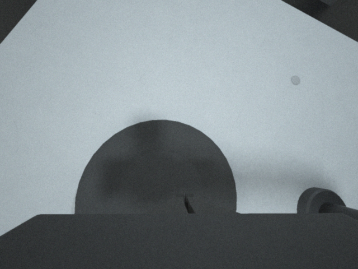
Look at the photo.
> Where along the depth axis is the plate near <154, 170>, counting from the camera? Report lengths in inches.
About 9.6 inches.
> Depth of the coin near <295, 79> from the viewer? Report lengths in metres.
Its depth is about 0.323 metres.
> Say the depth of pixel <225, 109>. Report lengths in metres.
Approximately 0.287 metres.
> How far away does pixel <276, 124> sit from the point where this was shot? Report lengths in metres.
It's 0.299 metres away.
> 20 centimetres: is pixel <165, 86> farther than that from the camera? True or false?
true
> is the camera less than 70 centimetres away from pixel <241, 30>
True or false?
true
